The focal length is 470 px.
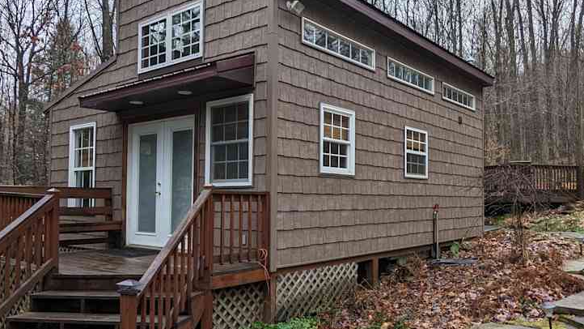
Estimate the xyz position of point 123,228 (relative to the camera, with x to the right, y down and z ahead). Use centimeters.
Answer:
(-278, 109, 830)

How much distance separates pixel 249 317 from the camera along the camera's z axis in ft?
19.6

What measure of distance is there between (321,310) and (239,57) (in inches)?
148

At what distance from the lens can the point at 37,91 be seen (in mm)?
19747

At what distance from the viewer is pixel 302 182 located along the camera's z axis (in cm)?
646

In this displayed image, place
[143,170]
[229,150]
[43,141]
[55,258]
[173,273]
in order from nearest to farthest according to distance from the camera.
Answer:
[173,273] → [55,258] → [229,150] → [143,170] → [43,141]

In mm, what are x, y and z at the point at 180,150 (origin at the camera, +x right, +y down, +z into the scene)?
(-1691, -209, 7644)

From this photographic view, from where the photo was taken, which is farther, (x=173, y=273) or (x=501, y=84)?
(x=501, y=84)

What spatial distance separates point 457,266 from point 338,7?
4.91m

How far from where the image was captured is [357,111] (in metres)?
7.50

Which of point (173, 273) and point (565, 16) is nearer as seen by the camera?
point (173, 273)

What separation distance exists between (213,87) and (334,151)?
1976 millimetres

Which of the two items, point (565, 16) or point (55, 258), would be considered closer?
point (55, 258)

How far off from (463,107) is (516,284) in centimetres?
567

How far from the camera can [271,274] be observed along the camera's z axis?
608cm

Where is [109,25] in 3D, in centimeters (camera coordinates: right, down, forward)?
(-572, -443, 1617)

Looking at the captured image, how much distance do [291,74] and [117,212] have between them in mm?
4129

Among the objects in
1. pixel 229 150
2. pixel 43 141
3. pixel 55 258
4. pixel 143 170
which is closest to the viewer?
pixel 55 258

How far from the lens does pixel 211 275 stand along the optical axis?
5340mm

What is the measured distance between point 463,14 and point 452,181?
16.4 metres

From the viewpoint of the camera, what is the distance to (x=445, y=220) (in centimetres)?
972

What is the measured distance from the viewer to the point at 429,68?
937 centimetres
